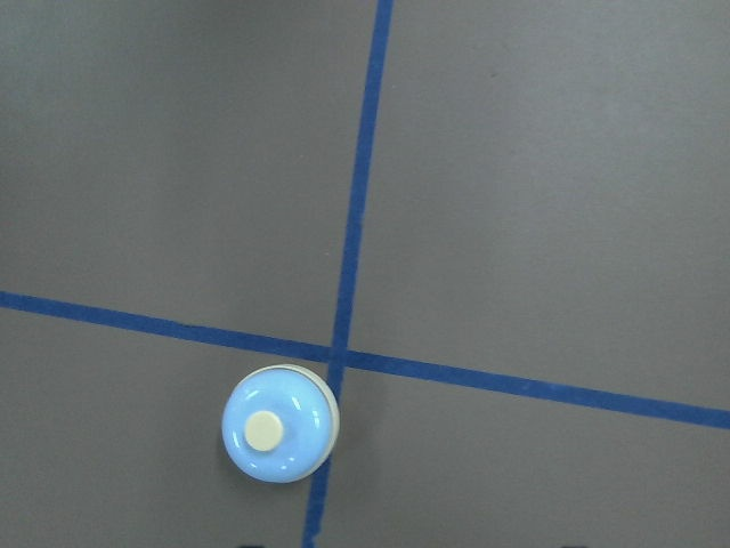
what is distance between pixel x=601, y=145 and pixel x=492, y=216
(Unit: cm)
7.7 centimetres

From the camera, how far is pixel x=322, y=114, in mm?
330 millimetres

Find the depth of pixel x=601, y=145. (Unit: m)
0.311 metres

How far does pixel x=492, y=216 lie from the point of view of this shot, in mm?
312 millimetres

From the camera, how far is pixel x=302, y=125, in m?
0.330 metres

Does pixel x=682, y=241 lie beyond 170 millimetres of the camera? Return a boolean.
true

